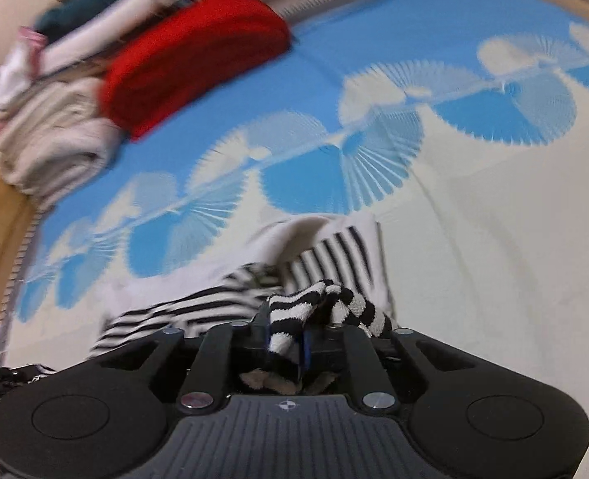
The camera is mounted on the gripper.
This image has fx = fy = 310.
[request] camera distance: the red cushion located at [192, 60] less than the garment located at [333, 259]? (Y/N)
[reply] N
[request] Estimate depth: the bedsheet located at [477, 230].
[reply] 27.5 centimetres
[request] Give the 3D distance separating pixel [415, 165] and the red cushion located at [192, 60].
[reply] 64.5 centimetres
